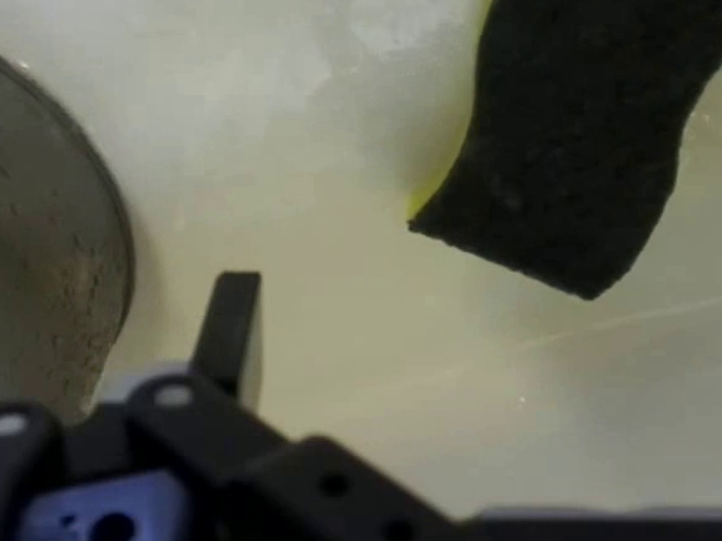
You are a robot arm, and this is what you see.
Check if the sponge at (597, 112) is closer to camera than point (528, 525).
no
How far is point (503, 256) from where the picture was taken, in cm? Tell me briefly.
About 31.0 centimeters.
In terms of distance to the camera, which is greater: point (178, 447) or point (461, 317)? Tell me briefly.
Point (461, 317) is farther.
Say the depth of point (233, 224). I need it in cm. Tell me briefly.
Roughly 33.6 centimeters.
please estimate depth for point (410, 38)
I need it in cm. Tell me briefly.
Looks like 28.5 centimeters.
Can you estimate how far the sponge at (597, 112) is from point (528, 525), in cm? Tell me briefly.
Around 20.6 centimeters, point to point.
